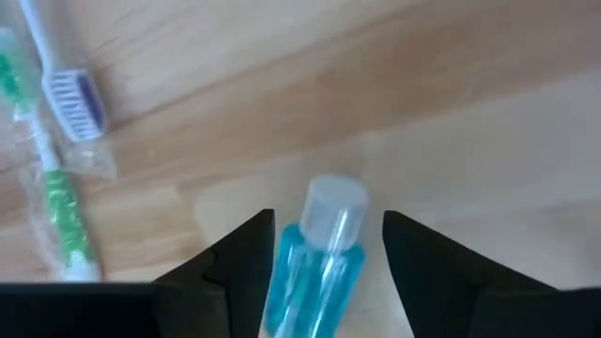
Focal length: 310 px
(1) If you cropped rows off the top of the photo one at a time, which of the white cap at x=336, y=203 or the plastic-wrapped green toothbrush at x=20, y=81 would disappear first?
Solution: the plastic-wrapped green toothbrush
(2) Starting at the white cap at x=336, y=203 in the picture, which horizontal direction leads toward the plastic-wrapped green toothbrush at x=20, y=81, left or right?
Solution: left
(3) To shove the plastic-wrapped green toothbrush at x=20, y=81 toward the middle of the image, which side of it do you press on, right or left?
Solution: left
